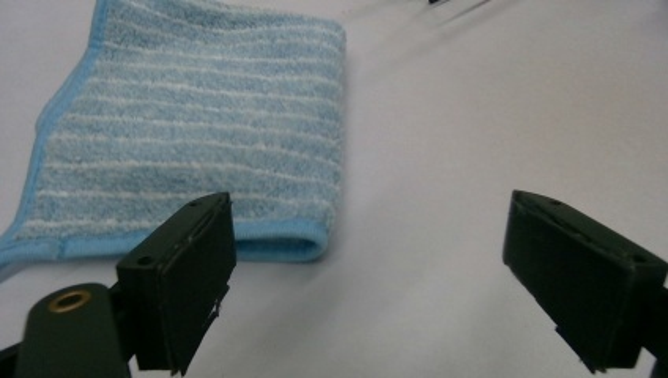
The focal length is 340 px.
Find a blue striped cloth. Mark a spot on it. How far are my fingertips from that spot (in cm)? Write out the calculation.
Where the fingertips would meet: at (363, 211), depth: about 11.4 cm
Blue striped cloth: at (196, 134), depth: about 16.6 cm
Ahead = object depth - fingertip depth = 16.6 - 11.4 = 5.2 cm
Right of the fingertips: about -7.7 cm
Down from the fingertips: about -3.4 cm
Total distance = sqrt(ahead^2 + right^2 + down^2) = sqrt(5.2^2 + (-7.7)^2 + (-3.4)^2) = 9.9 cm
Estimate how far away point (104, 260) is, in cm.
15.4
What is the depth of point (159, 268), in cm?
6.4
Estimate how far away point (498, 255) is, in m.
0.166
